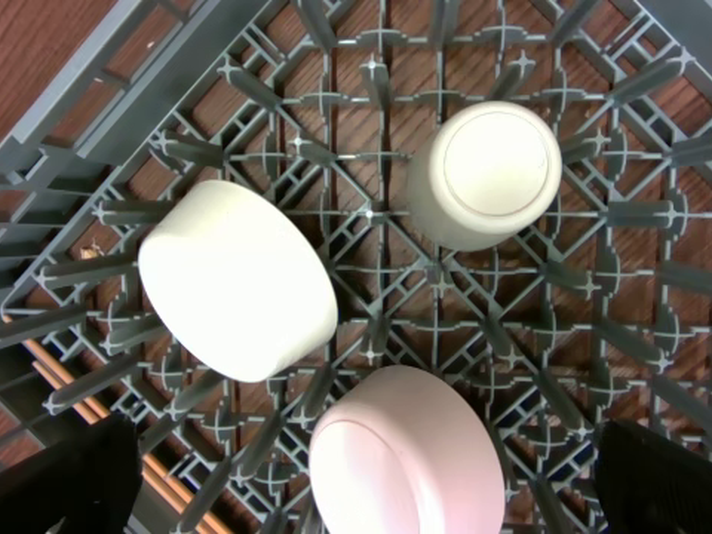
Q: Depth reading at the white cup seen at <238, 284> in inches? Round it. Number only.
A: 9
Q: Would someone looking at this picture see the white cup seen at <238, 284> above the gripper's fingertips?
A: yep
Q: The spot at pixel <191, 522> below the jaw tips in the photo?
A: yep
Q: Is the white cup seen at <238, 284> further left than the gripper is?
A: yep
